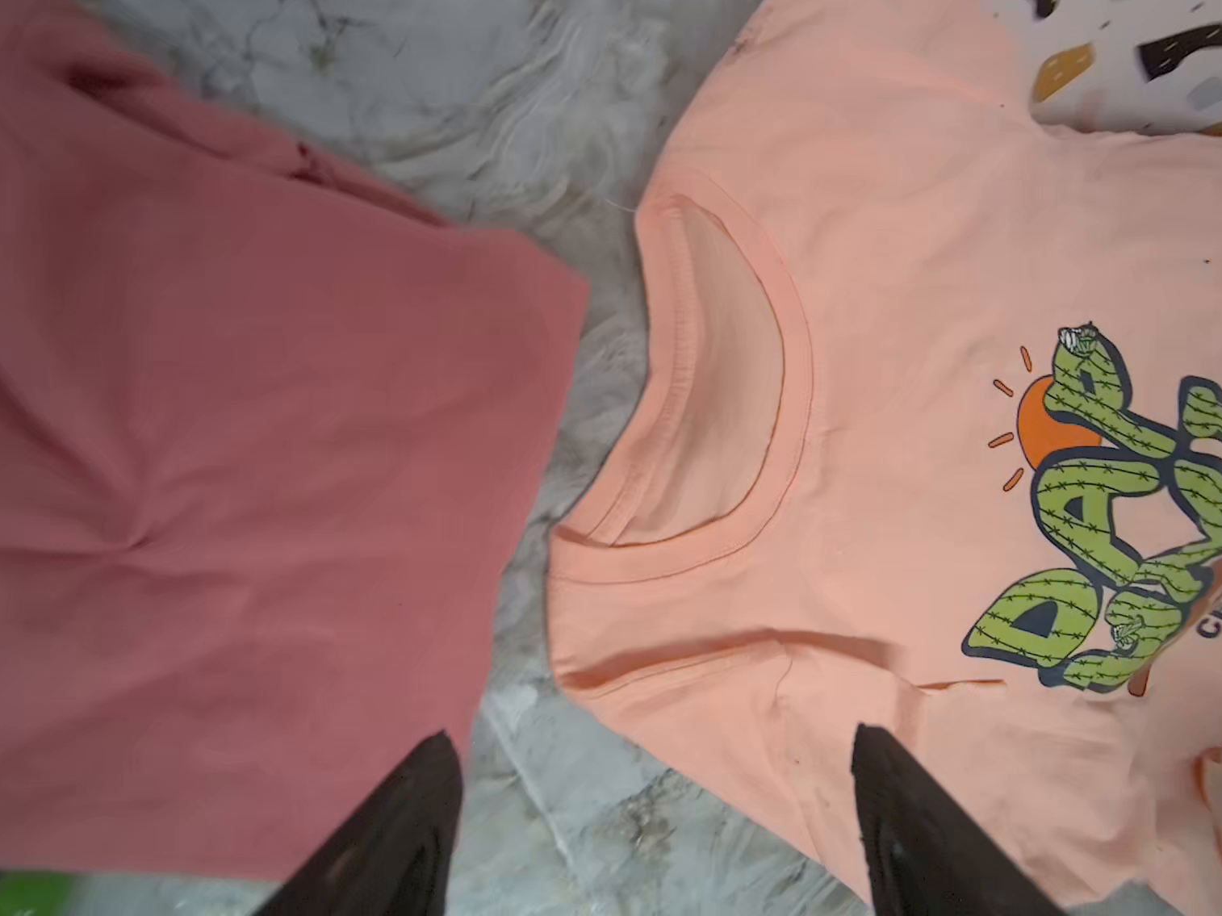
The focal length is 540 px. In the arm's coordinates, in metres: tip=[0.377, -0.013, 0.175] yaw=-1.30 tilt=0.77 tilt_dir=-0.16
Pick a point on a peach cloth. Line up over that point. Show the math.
Peach cloth: at (780, 584)
Spot straight below the gripper: (516, 659)
Error right in the picture ~ 0.135 m
Error up in the picture ~ 0.029 m
Picture right, in the arm's axes = (cos(yaw), sin(yaw)) = (cos(-1.30), sin(-1.30)) = (0.267, -0.964)
Picture up, in the arm's axes = (-sin(yaw), cos(yaw)) = (0.964, 0.267)
Move = error right * picture right + error up * picture up = 0.135 * (0.267, -0.964) + 0.029 * (0.964, 0.267) = (0.064, -0.122) m
Goal = tip + move = (0.377, -0.013) + (0.064, -0.122) = (0.441, -0.135) m
Distance to move = sqrt(0.064**2 + (-0.122)**2) = 0.138 m
Lined up before the move (within 0.02 m)? 0.138 >= 0.02, so no
